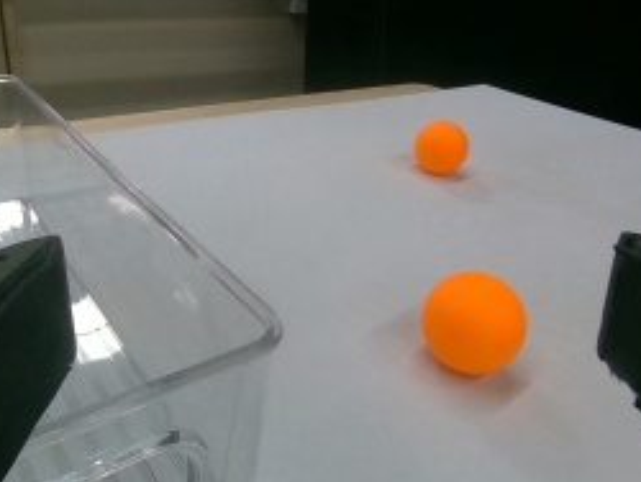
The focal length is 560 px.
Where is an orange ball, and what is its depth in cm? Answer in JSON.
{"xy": [473, 308], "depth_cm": 20.7}
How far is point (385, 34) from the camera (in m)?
1.461
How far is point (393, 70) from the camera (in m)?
1.452
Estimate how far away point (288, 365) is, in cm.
22.1
